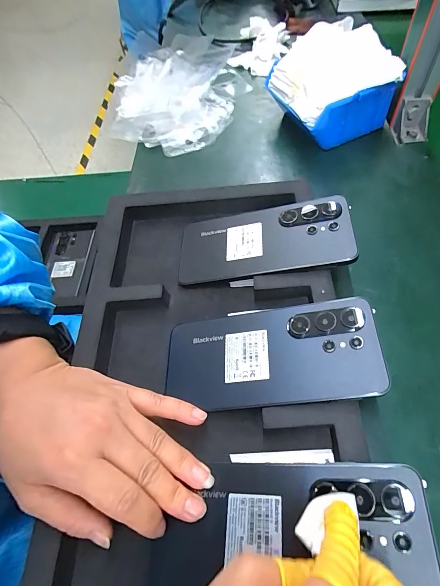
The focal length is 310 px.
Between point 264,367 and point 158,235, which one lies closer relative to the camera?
point 264,367

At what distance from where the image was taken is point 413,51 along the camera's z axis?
1.075 feet

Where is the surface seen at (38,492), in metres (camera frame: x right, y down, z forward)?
(-0.105, 0.120, 0.196)

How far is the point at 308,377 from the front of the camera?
215 millimetres

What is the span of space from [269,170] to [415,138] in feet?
0.641

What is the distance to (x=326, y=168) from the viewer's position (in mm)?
380

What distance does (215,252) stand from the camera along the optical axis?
307mm

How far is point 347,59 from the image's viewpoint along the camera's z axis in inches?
14.20

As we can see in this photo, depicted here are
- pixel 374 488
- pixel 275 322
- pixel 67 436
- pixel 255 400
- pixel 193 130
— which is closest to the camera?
pixel 374 488

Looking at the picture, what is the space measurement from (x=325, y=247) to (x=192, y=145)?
27.5cm

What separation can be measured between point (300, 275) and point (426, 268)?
0.136 meters

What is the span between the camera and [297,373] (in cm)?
22.0

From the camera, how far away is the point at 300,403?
0.695 feet

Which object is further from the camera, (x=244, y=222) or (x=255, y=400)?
(x=244, y=222)

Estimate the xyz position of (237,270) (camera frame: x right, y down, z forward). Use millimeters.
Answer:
(20, -20, 285)

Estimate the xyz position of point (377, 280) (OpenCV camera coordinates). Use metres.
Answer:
(0.161, -0.012, 0.290)

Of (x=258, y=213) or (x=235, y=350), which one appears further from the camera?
(x=258, y=213)

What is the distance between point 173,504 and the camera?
0.194 m

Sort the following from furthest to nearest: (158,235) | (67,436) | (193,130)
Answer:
(193,130) > (158,235) > (67,436)

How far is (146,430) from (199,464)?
0.043 m

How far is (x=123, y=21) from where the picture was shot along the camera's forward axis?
1440 millimetres

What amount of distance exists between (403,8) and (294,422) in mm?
840

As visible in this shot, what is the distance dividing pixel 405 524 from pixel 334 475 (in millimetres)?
44
